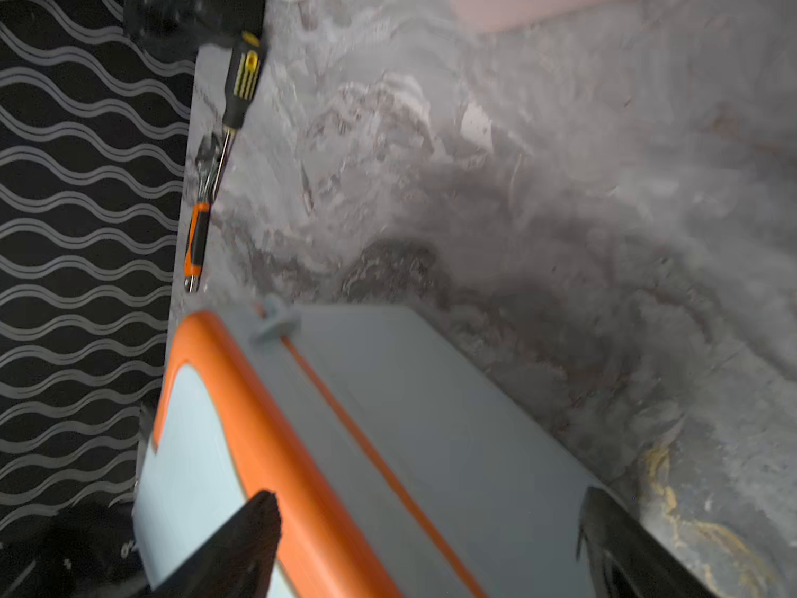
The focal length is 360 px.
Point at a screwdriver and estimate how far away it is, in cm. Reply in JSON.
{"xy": [246, 55], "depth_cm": 36.5}
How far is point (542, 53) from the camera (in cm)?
21.5
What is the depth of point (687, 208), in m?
0.177
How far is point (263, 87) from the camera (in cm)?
38.3
